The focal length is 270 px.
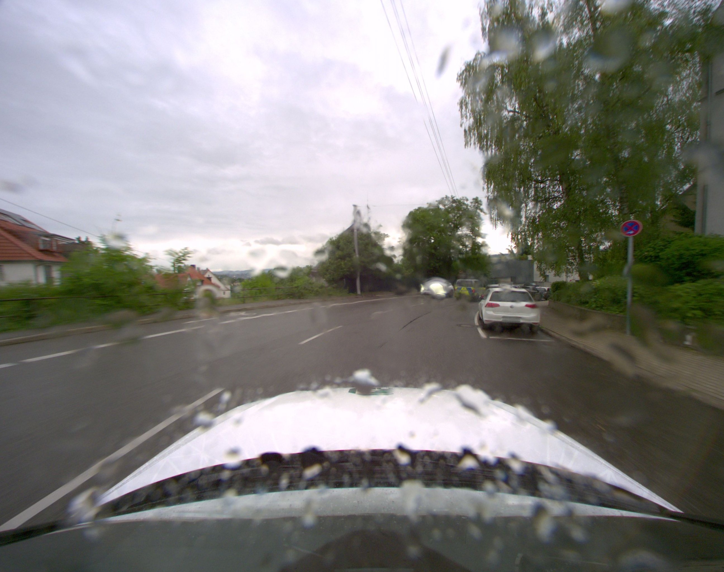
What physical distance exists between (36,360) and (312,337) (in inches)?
208

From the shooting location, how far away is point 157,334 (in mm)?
7541

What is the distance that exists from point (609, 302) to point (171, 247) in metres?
17.5

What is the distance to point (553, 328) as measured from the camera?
879cm

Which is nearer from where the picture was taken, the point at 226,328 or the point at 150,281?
the point at 226,328

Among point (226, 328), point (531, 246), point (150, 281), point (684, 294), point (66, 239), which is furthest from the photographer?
point (66, 239)

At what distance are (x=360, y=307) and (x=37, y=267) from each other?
3140 cm

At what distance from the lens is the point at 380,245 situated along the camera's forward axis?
28269mm

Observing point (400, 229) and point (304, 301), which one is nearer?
point (304, 301)

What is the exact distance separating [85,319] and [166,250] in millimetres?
4653

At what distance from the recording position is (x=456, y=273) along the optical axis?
46.8m

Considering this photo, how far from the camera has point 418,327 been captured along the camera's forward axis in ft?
31.6

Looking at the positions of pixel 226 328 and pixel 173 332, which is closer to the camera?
pixel 173 332

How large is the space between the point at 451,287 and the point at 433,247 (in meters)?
11.3

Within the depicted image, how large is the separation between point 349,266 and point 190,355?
65.0 ft

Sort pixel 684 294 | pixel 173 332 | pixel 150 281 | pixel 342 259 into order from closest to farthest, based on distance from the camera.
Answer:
pixel 684 294 < pixel 173 332 < pixel 150 281 < pixel 342 259

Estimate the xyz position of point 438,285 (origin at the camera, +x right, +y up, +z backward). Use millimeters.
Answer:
(7247, -157, -27514)

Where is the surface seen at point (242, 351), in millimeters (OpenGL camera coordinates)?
(-2752, -1472, -6003)

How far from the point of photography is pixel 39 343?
20.7 feet

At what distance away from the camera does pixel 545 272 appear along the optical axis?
1790 centimetres

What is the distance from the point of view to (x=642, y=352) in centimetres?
556

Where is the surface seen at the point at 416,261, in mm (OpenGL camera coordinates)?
(7561, 3494, -41941)

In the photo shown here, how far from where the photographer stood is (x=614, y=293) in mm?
8294
